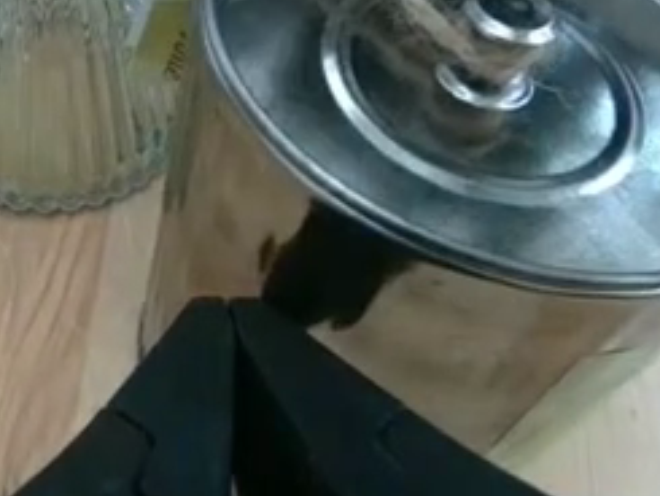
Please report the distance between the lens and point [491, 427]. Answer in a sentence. The z-distance from the camera to point [491, 427] is 0.121 m.
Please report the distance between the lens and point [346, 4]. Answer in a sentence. The z-distance from the camera to point [346, 4] is 0.120 m.
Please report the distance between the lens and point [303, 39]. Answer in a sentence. The z-distance from the camera to point [303, 39] is 0.115 m.
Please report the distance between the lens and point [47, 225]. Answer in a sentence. The z-distance from the camera to point [47, 225] is 0.192 m.
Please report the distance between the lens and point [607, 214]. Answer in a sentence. The z-distance from the camera to point [607, 214] is 0.111 m.
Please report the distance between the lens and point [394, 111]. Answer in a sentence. The z-distance from the camera to point [394, 111] is 0.112 m.
